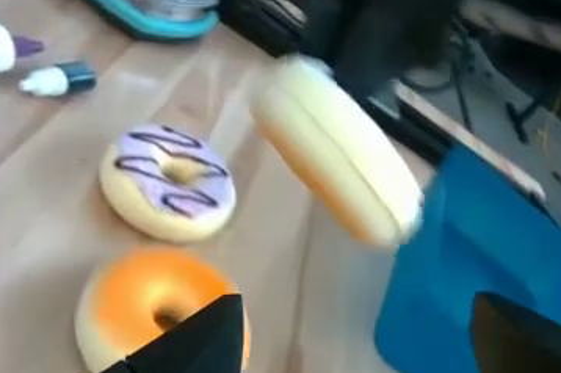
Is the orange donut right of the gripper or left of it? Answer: left
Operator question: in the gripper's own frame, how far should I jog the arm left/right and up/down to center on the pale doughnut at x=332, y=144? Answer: left: 0.3 in / up: 0.9 in
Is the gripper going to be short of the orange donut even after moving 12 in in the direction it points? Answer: no
